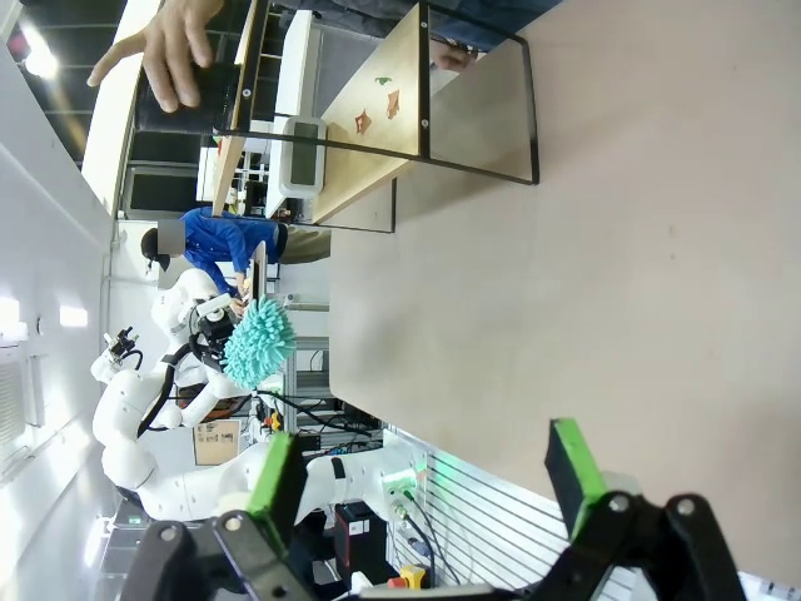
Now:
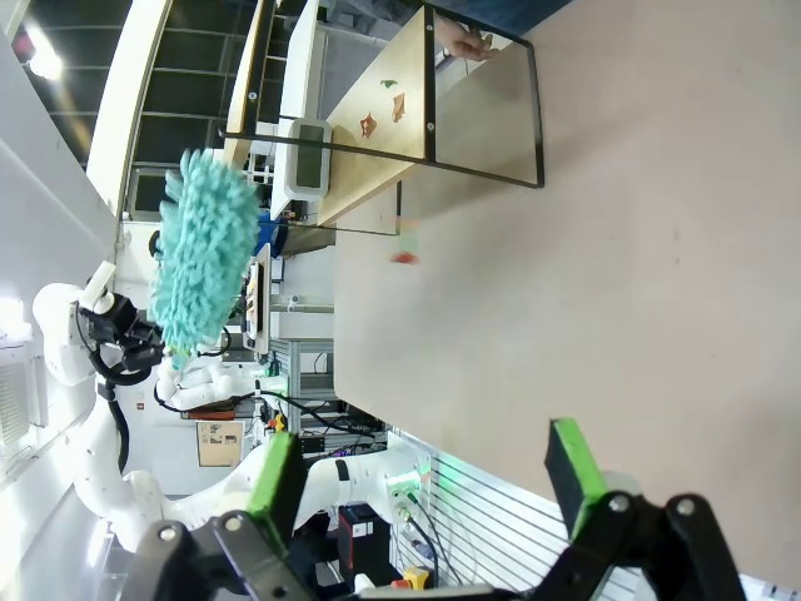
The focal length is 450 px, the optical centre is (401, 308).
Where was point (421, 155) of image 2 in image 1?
[415, 152]
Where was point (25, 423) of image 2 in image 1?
[21, 423]
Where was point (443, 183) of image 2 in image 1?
[438, 180]
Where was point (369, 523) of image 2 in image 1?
[366, 521]
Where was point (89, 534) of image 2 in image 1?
[86, 533]
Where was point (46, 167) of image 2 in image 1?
[42, 166]
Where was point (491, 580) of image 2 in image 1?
[489, 578]
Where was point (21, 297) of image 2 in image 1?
[17, 297]
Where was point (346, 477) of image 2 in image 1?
[342, 475]
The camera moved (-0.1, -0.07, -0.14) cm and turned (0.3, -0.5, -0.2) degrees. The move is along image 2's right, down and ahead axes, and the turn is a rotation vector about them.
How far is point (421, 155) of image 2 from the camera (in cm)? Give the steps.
Match in image 1: (415, 152)
Lens distortion: small
With the camera's turn undone = (415, 152) rotated by (-0.3, 0.5, 0.2) degrees = (419, 155)
Disparity in x = 419 - 421 = -2 px, too small to triangulate
Depth by eye ~ 43.6 cm
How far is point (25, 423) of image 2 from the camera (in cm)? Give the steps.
Match in image 1: (21, 423)
Lens distortion: too large to triangulate
Depth by eye ~ 237.2 cm
